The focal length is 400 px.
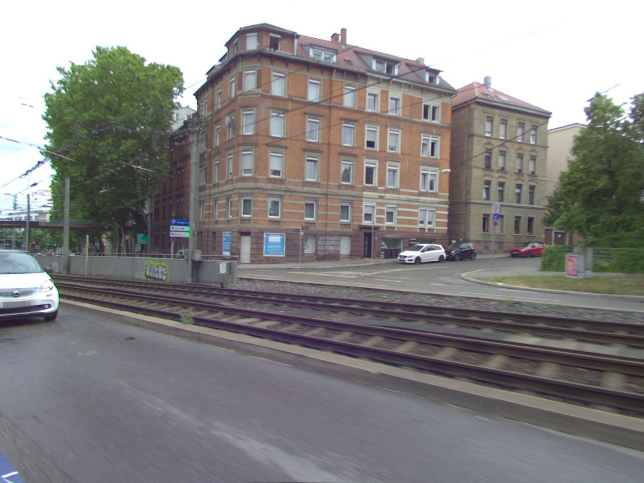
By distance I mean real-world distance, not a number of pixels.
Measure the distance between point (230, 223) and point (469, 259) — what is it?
69.7ft

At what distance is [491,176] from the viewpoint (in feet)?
143

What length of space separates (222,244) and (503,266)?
22993mm

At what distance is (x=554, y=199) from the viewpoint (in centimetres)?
4442

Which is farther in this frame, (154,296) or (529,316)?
(154,296)

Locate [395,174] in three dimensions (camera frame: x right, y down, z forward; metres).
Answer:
(6.96, -6.15, 38.68)

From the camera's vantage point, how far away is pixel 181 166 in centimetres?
4683

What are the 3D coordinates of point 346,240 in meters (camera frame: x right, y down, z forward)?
(2.16, -0.14, 36.33)

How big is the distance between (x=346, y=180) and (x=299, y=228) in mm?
6544

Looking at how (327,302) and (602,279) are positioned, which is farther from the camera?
(602,279)

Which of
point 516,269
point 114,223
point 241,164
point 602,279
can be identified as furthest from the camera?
point 114,223

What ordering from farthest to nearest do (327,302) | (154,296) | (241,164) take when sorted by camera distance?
(241,164) > (154,296) > (327,302)

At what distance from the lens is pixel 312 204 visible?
35.3 metres

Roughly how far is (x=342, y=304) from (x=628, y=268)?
1743cm

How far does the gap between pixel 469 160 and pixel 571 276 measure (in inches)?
997

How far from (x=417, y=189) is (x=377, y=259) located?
7.98m

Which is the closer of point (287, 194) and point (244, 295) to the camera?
point (244, 295)

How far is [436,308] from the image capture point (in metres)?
10.2

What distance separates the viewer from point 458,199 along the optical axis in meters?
44.1

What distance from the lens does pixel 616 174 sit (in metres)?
24.8

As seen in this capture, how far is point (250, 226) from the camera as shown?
32.8 meters

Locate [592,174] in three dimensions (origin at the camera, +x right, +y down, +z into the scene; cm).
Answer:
(1585, -381, 2471)

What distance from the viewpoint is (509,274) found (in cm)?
2469
